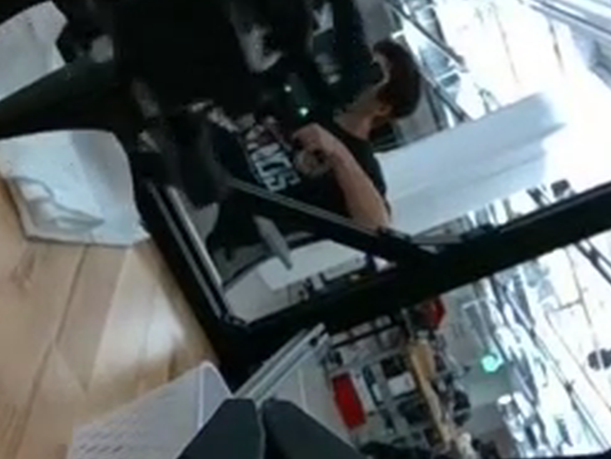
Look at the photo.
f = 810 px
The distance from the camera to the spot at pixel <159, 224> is 30.7 inches.
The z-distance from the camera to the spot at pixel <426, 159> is 144.6 inches.
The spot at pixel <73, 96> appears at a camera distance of 13.1 inches.
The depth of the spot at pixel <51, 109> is 13.2 inches.
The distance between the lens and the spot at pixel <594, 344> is 179.5 inches.
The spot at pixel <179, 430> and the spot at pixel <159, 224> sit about 16.6 inches from each other.
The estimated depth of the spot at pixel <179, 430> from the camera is 14.9 inches.
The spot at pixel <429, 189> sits 145.0 inches from the camera.
